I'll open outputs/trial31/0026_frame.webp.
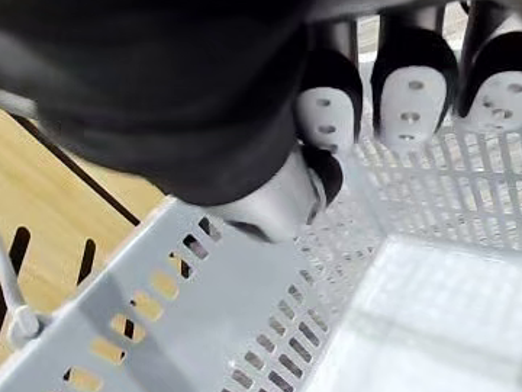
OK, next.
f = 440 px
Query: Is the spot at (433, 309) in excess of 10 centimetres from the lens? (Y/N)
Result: Y.
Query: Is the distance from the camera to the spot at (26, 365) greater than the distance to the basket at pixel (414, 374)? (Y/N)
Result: N.
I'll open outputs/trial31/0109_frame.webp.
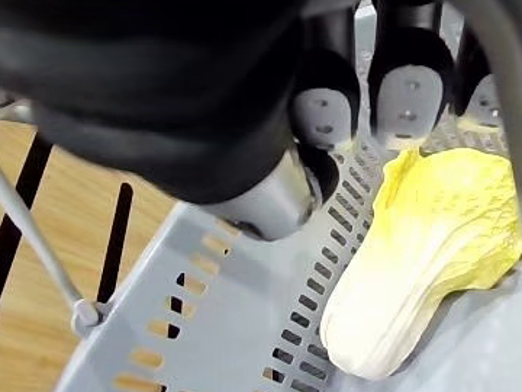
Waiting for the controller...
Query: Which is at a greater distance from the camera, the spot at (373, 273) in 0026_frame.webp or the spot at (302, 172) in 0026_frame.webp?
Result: The spot at (373, 273) in 0026_frame.webp.
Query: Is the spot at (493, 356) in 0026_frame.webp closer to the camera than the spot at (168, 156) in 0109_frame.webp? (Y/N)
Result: N.
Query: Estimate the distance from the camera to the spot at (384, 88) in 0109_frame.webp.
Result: 9.2 centimetres.
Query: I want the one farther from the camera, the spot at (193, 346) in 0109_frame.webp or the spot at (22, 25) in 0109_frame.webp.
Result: The spot at (193, 346) in 0109_frame.webp.
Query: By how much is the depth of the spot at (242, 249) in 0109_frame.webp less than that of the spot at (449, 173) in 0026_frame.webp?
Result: 4.8 centimetres.
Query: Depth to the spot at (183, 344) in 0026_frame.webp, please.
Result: 26.6 centimetres.
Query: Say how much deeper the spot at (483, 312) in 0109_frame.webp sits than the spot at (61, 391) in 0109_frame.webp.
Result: 4.4 centimetres.
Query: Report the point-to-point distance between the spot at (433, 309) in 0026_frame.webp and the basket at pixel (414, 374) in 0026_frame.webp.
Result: 5.4 centimetres.
